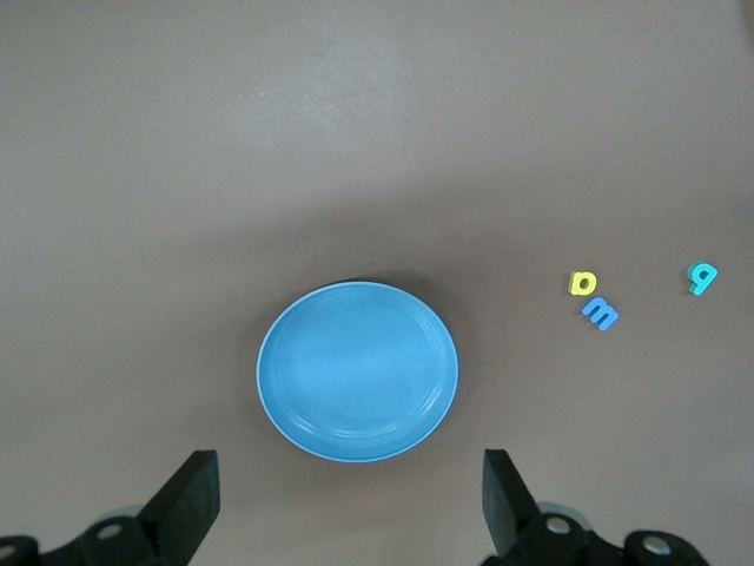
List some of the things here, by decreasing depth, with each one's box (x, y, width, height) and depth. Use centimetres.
blue letter m: [581, 297, 39, 34]; 46.9 cm
blue plate: [257, 282, 201, 180]; 46.9 cm
teal letter: [687, 262, 32, 34]; 46.8 cm
yellow letter: [569, 271, 28, 25]; 46.3 cm

